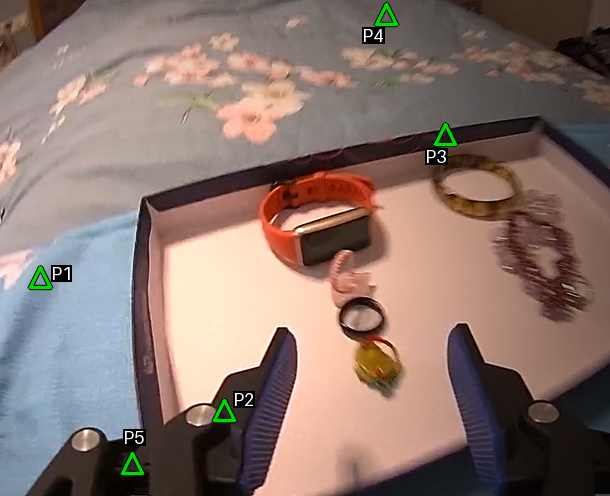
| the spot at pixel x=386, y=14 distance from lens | 98.2 cm |
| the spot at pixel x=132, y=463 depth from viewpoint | 7.2 cm |
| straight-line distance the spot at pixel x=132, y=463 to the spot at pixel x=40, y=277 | 20.4 cm |
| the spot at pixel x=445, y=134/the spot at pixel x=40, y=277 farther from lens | the spot at pixel x=445, y=134 |
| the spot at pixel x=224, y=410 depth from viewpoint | 8.5 cm |
